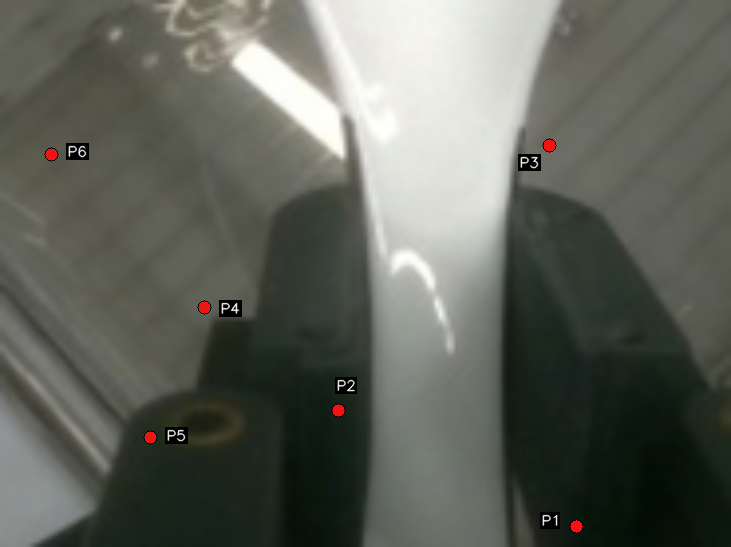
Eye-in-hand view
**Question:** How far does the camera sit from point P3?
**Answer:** 8.7in

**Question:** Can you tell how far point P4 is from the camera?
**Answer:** 8.4in

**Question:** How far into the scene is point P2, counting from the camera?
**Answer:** 2.8in

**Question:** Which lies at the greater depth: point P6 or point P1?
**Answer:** Point P6

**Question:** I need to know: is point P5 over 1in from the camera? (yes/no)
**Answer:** Yes

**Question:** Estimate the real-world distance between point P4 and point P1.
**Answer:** 6.0in

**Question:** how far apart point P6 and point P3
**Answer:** 4.4in

